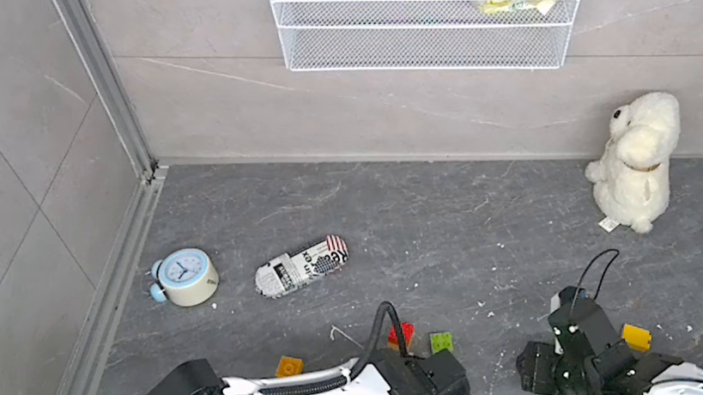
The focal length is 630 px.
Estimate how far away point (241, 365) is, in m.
0.962
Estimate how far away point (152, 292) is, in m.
0.998
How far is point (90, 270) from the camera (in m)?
1.076
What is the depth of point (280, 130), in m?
1.215
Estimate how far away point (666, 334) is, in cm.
98.8
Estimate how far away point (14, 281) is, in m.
0.867
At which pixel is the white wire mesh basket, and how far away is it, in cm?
(468, 11), 91.8 cm
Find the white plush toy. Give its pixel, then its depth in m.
(632, 179), 1.066 m
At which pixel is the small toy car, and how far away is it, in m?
(287, 273), 1.026 m
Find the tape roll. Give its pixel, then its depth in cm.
(187, 278), 101.0 cm
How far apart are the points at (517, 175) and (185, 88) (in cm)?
64.0
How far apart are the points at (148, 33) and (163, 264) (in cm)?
38.7
